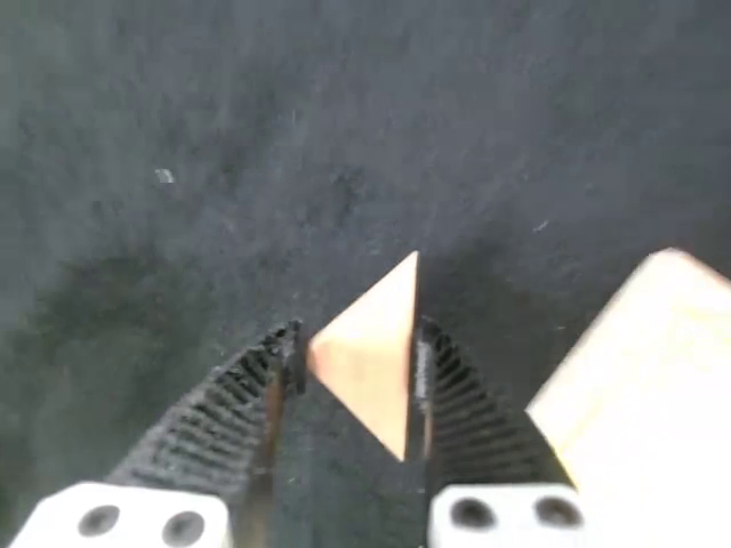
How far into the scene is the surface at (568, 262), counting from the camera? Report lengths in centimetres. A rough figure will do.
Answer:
roughly 14 centimeters
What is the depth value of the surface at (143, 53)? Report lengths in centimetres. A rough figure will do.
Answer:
roughly 14 centimeters
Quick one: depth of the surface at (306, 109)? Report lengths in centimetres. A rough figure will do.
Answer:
roughly 14 centimeters
